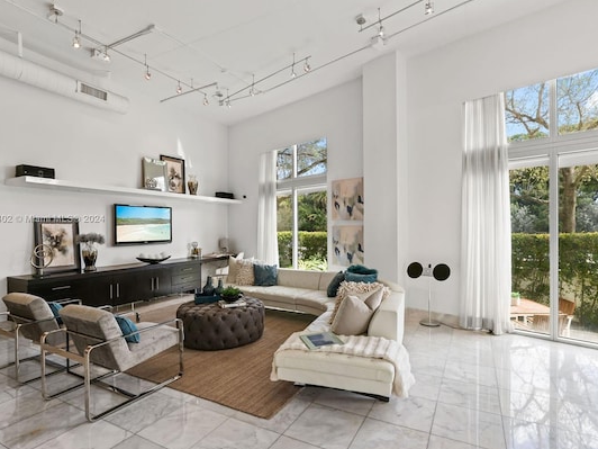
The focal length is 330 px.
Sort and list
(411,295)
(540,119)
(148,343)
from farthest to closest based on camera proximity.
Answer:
(411,295), (540,119), (148,343)

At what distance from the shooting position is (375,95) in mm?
5524

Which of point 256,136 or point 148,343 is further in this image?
point 256,136

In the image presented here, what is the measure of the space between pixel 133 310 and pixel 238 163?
13.2 feet

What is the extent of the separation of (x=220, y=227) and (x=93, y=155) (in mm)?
3164

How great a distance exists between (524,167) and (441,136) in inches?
50.5

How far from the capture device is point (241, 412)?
111 inches

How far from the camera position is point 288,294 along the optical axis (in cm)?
541

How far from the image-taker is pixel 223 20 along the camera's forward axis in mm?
4354

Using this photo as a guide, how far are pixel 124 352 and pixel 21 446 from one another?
0.80m

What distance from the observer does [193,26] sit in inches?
176

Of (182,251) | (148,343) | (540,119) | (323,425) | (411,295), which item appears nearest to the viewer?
(323,425)

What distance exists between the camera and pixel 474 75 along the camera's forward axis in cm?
484

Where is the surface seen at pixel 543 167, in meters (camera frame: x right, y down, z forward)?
(3.41, -0.80, 4.41)

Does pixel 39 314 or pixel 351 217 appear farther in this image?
pixel 351 217

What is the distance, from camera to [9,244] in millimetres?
5106

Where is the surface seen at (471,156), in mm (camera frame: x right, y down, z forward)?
(2603, -1015, 4830)

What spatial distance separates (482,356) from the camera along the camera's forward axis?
3.83 meters

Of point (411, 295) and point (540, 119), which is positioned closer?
point (540, 119)

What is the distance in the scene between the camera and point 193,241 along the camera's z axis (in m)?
7.80

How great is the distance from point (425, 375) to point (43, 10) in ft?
19.9

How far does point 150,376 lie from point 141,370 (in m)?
0.21

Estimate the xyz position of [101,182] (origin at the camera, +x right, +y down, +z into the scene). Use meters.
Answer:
(-3.49, -0.75, 6.17)
